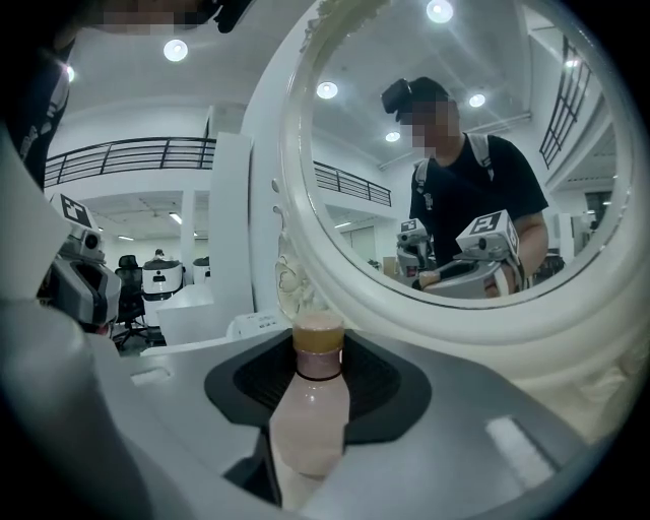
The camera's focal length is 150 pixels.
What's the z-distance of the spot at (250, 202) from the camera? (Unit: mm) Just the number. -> 894
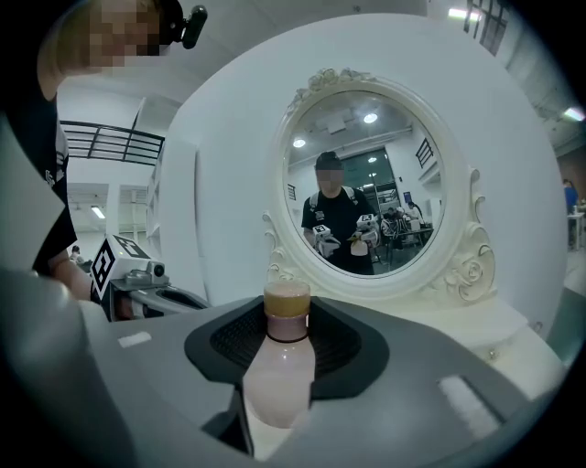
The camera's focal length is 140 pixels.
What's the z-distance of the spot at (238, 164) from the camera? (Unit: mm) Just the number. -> 587
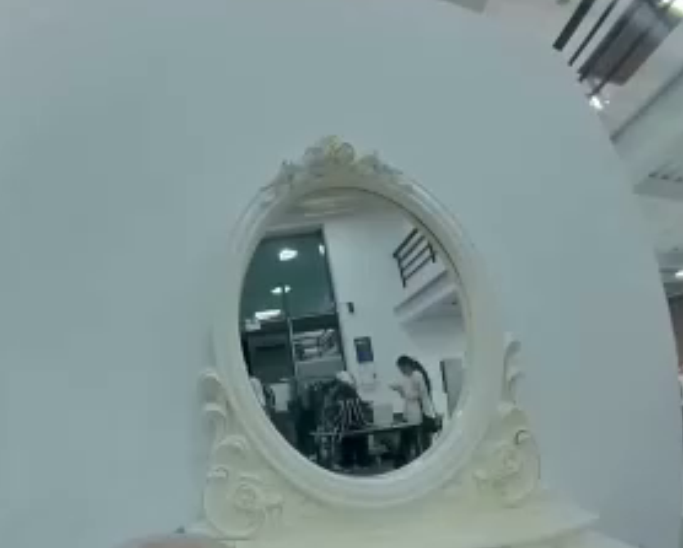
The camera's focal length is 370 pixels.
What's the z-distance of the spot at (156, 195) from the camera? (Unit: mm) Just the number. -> 764
